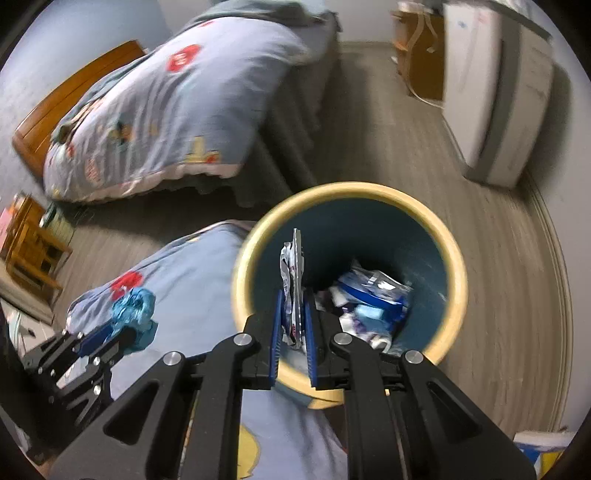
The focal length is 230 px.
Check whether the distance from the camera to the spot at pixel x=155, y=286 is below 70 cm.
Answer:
yes
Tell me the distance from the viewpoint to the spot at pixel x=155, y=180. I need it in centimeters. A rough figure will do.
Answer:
Looks like 45 cm.
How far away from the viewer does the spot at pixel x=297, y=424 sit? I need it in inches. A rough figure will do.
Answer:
Roughly 8 in.
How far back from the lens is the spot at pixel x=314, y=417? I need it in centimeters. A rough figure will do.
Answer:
About 23 cm.
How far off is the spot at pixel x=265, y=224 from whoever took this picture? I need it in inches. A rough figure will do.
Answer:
It's about 11 in away.
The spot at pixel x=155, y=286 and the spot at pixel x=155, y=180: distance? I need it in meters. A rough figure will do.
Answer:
Straight line: 0.27 m.
